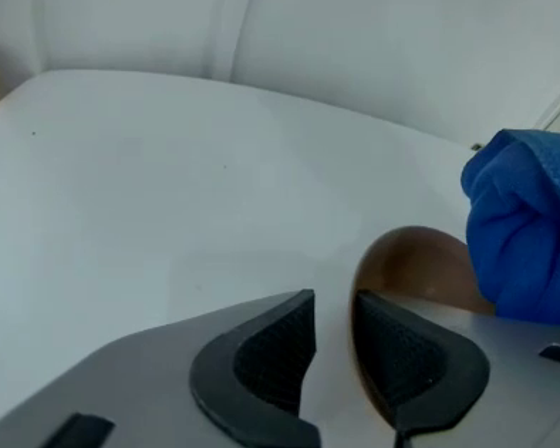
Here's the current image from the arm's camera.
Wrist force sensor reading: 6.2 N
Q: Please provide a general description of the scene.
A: The camera looks past two gripper fingers with dark tips toward a plain white surface. A brown, rounded object lies partly behind the right finger, and a bunched blue fabric is visible at the right edge. A pale backdrop fills the upper part of the view.
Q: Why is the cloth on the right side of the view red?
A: The cloth is not red; it is blue.
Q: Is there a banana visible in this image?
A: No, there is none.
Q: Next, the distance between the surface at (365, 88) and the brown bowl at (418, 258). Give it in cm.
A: 38.4 cm.
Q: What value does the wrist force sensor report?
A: The wrist force sensor reports 6.2 N.
